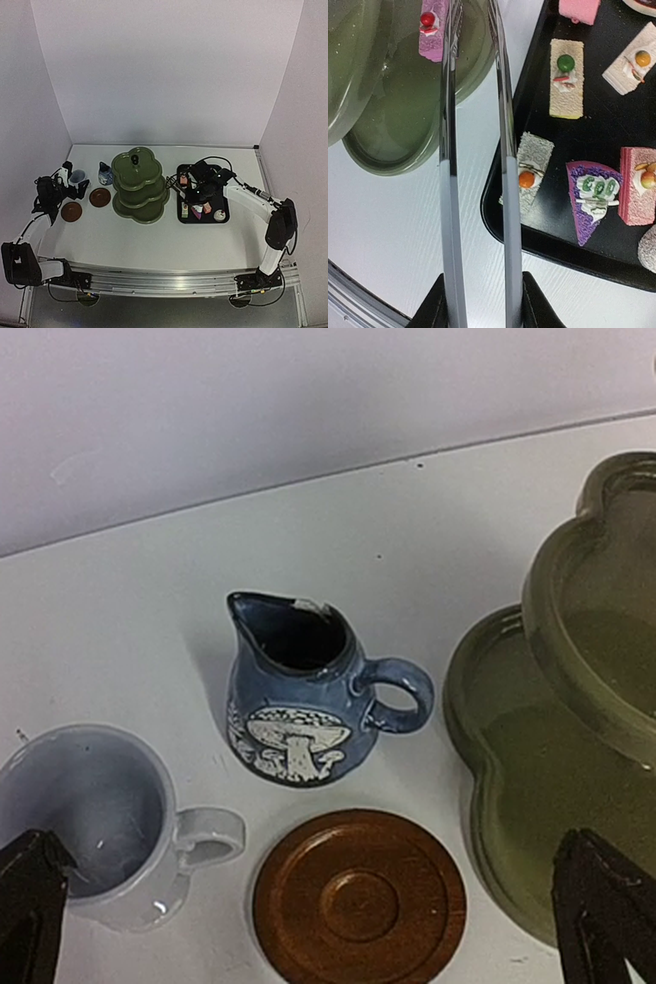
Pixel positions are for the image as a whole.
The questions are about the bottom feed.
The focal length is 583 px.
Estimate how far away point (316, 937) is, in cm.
25.3
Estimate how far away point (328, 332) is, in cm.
47.2
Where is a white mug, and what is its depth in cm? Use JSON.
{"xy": [91, 821], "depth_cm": 26.5}
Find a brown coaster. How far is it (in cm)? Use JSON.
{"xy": [358, 901], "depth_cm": 26.8}
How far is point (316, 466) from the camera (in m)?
0.563
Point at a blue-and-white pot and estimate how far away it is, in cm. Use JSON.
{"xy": [295, 710], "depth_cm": 29.1}
